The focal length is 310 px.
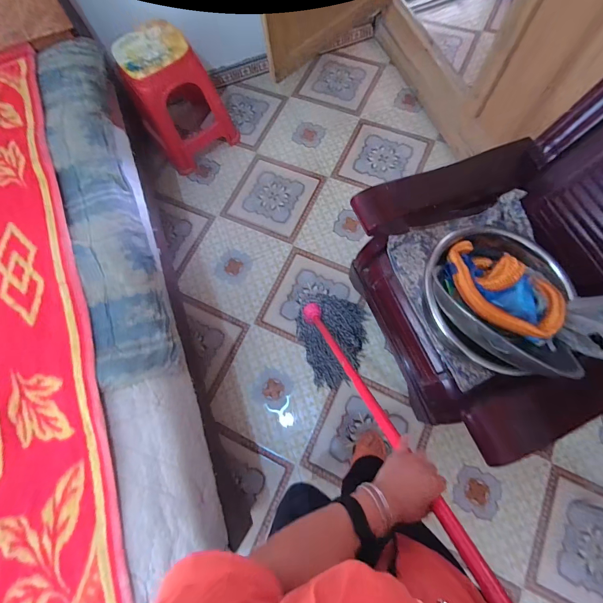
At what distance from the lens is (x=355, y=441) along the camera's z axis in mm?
1171

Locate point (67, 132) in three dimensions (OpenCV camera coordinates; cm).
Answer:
(-79.8, -57.8, 104.7)

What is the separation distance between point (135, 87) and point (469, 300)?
1487mm

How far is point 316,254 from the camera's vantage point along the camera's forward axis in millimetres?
1417

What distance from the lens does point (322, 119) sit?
1.646 meters

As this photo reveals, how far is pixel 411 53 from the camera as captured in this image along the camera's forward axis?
4.993ft

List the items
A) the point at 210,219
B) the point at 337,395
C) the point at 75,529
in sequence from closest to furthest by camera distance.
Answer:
the point at 75,529, the point at 337,395, the point at 210,219

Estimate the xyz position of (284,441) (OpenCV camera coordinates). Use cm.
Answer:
(-6.4, 54.4, 119.4)

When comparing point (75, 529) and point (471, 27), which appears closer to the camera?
point (75, 529)

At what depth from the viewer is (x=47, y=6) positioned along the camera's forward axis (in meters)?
1.162

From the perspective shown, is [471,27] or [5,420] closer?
[5,420]

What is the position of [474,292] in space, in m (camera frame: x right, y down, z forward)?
(0.457, -0.024, 0.809)

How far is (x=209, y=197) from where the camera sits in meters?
1.557

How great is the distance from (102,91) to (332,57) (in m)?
1.236

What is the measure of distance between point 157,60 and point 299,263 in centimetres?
99.6

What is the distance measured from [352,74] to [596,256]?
1.502m

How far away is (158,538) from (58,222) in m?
0.920

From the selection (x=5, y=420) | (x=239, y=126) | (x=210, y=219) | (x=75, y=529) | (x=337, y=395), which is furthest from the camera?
(x=239, y=126)

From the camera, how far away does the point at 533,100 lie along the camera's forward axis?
3.610ft

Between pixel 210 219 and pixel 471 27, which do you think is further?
pixel 471 27

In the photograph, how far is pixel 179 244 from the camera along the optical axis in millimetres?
1458

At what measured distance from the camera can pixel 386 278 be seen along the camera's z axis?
107.3cm

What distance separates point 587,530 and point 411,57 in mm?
2134
